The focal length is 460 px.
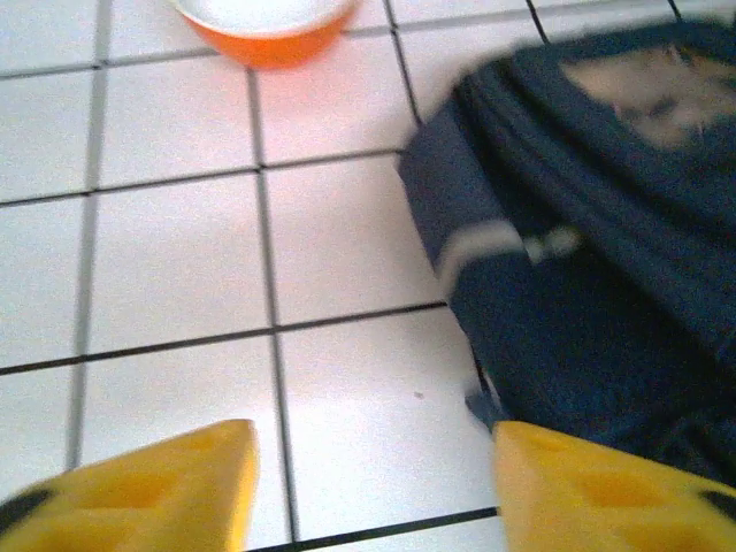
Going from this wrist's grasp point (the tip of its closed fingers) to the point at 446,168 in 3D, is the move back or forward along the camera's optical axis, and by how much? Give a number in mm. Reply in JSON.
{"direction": "forward", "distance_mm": 103}

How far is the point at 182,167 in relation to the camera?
272 mm

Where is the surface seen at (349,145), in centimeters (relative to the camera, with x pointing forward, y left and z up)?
(27.7, 1.0, 8.1)

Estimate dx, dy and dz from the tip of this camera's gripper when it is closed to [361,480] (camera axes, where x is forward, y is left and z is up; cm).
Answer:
(11.6, 0.3, -5.9)

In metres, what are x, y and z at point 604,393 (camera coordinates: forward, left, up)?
(0.166, -0.088, -0.042)

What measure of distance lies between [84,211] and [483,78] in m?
0.233

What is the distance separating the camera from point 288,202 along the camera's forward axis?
26.3 cm

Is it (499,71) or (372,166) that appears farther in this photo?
(372,166)

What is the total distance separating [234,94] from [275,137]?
45 mm

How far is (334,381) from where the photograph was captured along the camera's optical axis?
8.90 inches

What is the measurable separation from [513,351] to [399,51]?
22.9 cm

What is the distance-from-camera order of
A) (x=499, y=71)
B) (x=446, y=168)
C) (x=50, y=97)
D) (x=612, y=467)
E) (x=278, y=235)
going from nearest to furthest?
(x=612, y=467) < (x=446, y=168) < (x=499, y=71) < (x=278, y=235) < (x=50, y=97)

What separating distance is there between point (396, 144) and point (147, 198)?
0.495 ft

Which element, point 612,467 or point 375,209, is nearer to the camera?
point 612,467

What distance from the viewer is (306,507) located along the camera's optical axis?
205 mm

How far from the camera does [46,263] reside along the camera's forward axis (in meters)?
0.250

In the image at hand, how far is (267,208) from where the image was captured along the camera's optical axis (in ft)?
0.859

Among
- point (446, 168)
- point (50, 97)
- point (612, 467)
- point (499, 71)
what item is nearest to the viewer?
point (612, 467)

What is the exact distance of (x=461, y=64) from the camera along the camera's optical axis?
30.0cm

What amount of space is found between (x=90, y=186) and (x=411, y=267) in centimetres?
19.5

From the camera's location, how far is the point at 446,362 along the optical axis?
22.9cm

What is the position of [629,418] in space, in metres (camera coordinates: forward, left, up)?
(0.163, -0.095, -0.050)

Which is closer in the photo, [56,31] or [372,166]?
[372,166]

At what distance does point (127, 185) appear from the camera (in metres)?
0.268

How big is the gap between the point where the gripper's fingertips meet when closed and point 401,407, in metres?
0.132

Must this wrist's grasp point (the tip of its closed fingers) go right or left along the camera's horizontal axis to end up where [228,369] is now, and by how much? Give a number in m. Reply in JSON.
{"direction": "left", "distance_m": 0.071}

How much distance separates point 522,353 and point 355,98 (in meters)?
0.199
